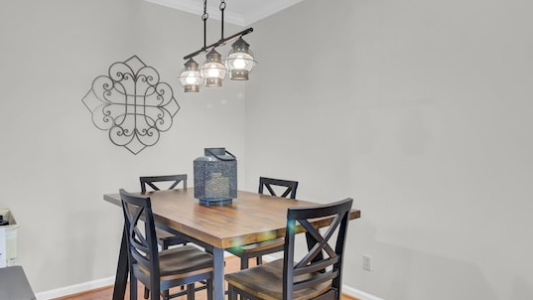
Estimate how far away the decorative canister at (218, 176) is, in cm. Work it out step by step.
Edges: (215, 147), (215, 205)
Actual span ≈ 35.8 cm
Apparent span = 205 − 147 = 58 px
Focal length ≈ 360 px
Depth = focal length × actual span ÷ apparent span = 360 × 35.8 ÷ 58 = 222.2 cm
